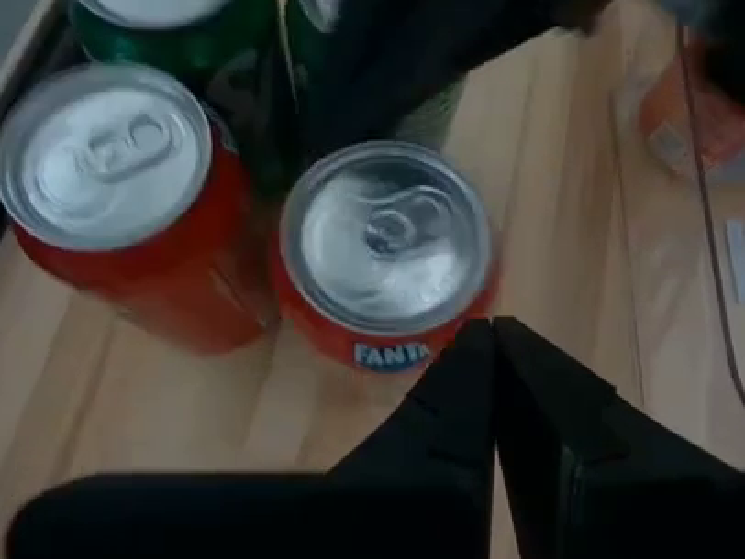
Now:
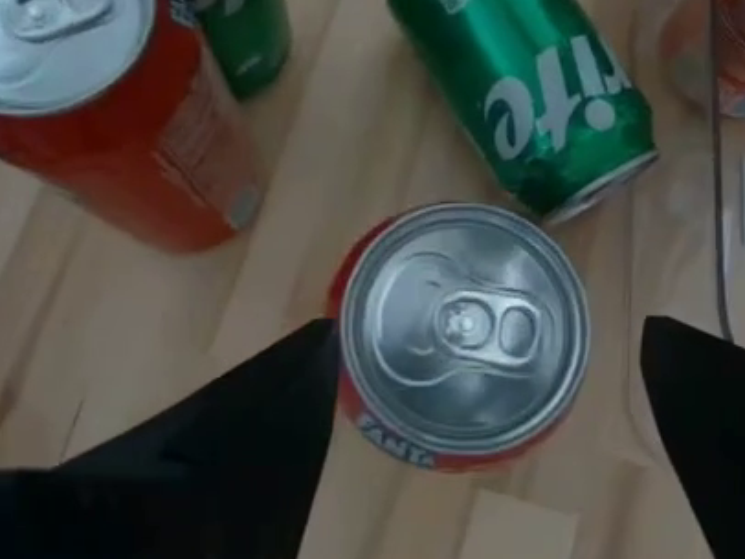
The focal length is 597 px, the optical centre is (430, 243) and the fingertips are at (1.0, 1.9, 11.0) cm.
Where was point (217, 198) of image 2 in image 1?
[251, 302]
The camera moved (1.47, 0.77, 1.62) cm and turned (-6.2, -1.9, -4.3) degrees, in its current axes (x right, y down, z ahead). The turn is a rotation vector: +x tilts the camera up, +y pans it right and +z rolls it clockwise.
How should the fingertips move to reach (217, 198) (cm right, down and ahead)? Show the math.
Match in image 1: (251, 302)
Lens distortion: small
Without the rotation = (251, 302) rotated by (6.2, 1.9, 4.3) degrees = (272, 224)
Parallax in x = 272 - 217 = 55 px
Pixels from centre = 272 - 430 = -158 px
Depth = (focal length · move right - pixels from centre · move ahead) / parallax = (597 · 1.47 - (-158) · 1.62) / 55 = (877.59 - (-255.96)) / 55 = 1133.55 / 55 = 20.6 cm
Right of the camera = (x - centre x) · depth / focal length = (217 - 430) · 20.6 / 597 = -7.3 cm
Down from the camera = (y - centre y) · depth / focal length = (198 - 243) · 20.6 / 597 = -1.6 cm
Offset = (right, down, depth) - fingertips = (-7.3, -1.6, 20.6) - (1.0, 1.9, 11.0) = (-8.3, -3.5, 9.6) cm
Between the fingers? no
